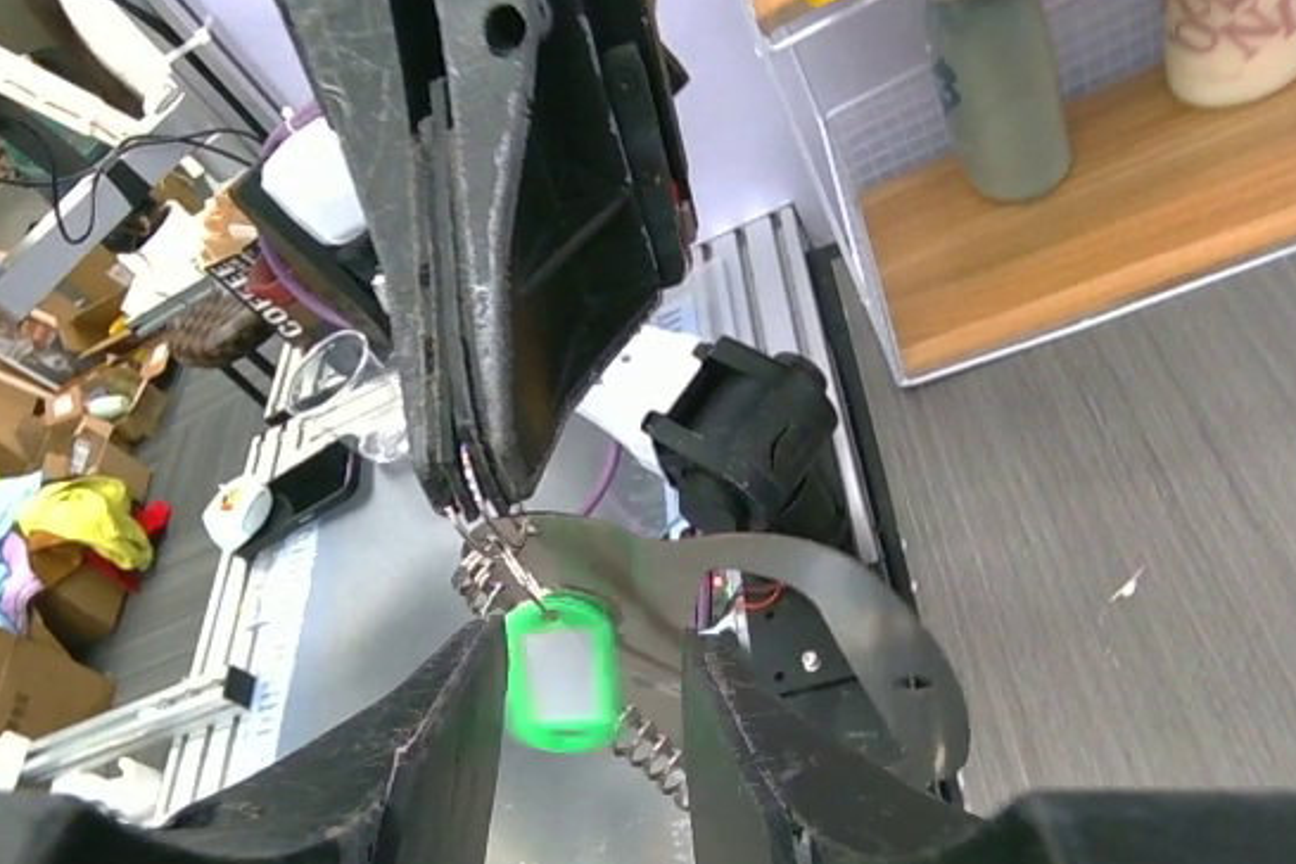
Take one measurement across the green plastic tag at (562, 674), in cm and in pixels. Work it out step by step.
Real size ≈ 2.8 cm
Opposite edges: (560, 589), (565, 753)
Size in pixels = sqrt((565 - 560)^2 + (753 - 589)^2) = 164 px
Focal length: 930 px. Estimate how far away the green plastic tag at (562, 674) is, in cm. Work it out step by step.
Distance from the camera = focal length * real size / size in pixels = 930 * 2.8 / 164 = 15.9 cm
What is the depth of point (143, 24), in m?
0.582
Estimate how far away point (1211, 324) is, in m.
0.499
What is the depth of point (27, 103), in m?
1.078
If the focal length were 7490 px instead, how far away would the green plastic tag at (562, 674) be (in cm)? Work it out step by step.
Distance from the camera = focal length * real size / size in pixels = 7490 * 2.8 / 164 = 127.9 cm
